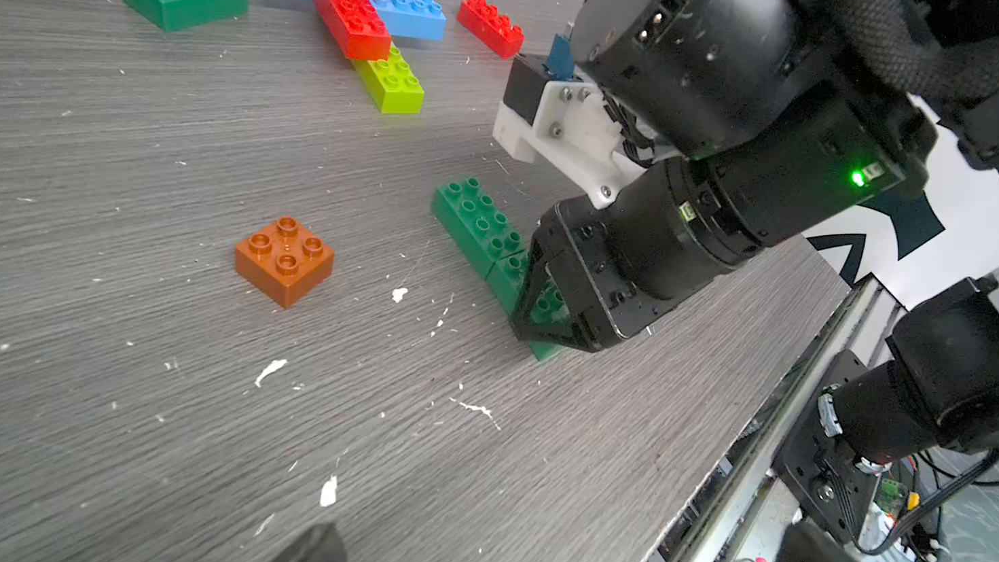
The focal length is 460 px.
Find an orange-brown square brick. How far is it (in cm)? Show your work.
Pixel: (284, 257)
Edges: (260, 289), (306, 229)
Apparent span = √((306 − 260)² + (289 − 229)²) = 76 px
Real span ≈ 3.6 cm
Depth = focal length × real span ÷ apparent span = 460 × 3.6 ÷ 76 = 21.8 cm
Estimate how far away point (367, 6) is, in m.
0.339
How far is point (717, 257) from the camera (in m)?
0.191
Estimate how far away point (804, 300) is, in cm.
50.7
